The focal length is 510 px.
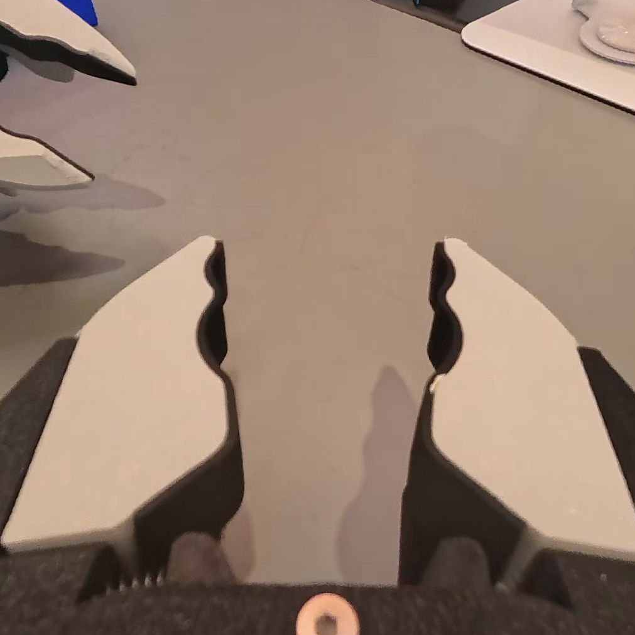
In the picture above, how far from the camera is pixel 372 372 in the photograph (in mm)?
216

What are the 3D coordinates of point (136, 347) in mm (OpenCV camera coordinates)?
(-32, 5, 90)

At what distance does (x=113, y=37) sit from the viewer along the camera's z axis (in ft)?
1.483

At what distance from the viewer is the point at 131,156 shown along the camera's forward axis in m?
0.332

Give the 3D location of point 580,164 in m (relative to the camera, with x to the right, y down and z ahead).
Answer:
(0.153, -0.090, 0.283)

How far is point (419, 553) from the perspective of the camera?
17.3cm

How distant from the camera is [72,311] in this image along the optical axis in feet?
0.834

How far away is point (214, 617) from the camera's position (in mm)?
52

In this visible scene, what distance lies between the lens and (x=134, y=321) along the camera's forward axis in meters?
0.096

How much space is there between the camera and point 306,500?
0.188 meters

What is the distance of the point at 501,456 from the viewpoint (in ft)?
0.236

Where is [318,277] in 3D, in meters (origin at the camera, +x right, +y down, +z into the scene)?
(0.001, -0.021, 0.251)
